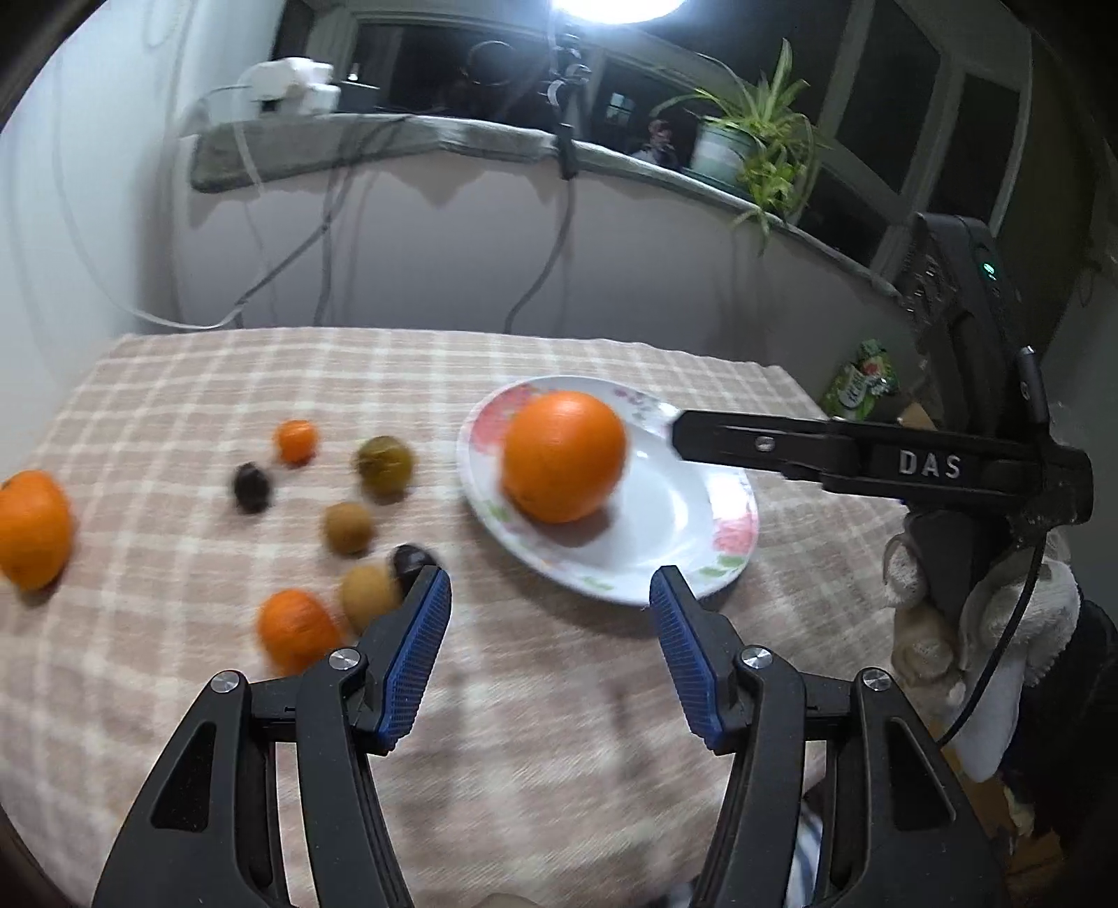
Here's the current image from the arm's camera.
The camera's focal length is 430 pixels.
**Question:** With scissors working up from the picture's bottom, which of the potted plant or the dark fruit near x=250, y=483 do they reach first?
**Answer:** the dark fruit

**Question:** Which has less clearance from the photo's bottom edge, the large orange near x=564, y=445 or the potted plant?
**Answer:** the large orange

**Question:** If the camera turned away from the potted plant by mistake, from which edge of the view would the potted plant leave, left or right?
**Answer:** right

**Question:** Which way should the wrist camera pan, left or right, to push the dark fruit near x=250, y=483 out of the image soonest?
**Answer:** right

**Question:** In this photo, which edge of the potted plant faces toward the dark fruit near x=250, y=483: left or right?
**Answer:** left

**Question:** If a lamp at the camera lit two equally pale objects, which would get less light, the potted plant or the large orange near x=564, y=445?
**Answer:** the potted plant

